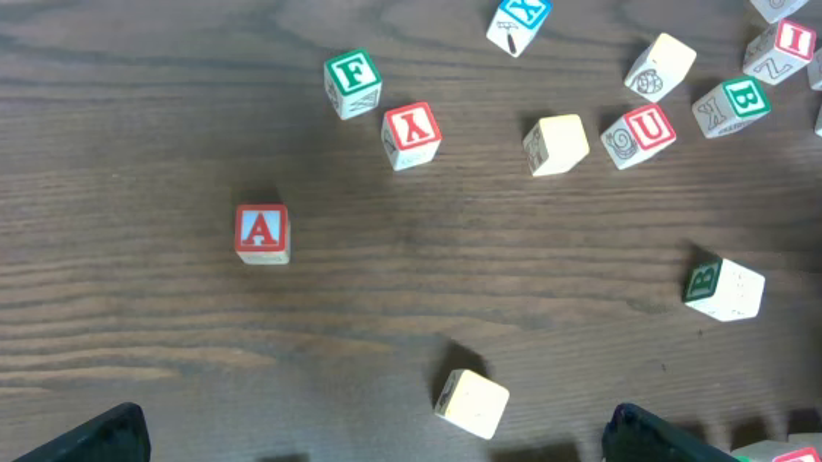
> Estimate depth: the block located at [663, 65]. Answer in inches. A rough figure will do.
13
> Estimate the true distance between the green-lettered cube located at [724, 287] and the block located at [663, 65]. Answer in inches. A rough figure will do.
6
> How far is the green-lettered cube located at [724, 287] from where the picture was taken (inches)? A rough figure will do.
12
